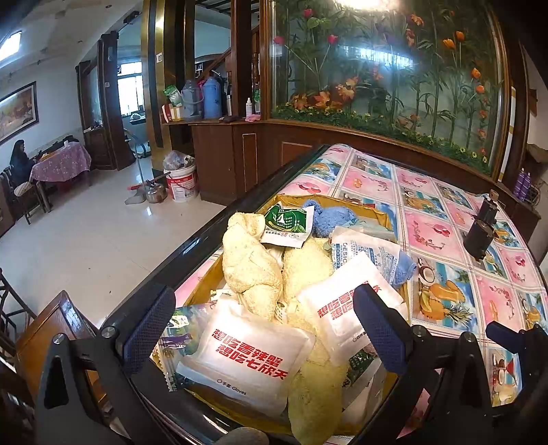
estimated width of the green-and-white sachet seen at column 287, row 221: 0.055 m.
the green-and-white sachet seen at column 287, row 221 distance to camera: 0.240 m.
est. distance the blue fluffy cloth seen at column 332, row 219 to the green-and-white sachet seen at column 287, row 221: 0.064 m.
